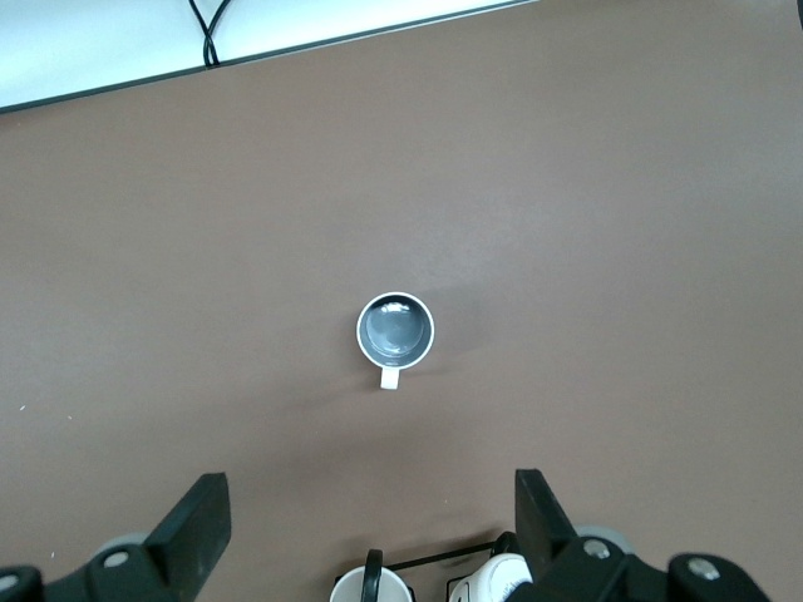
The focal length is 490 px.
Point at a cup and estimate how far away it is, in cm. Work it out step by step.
Location: (394, 325)
Endpoints: (378, 296), (413, 364)
Size in pixels = sqrt((413 - 378)^2 + (364 - 296)^2) = 76 px
Real size: about 8.6 cm
Distance from the camera = focal length * real size / size in pixels = 490 * 8.6 / 76 = 55.4 cm
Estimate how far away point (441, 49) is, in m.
0.62
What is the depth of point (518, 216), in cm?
61.8
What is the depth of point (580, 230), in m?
0.62
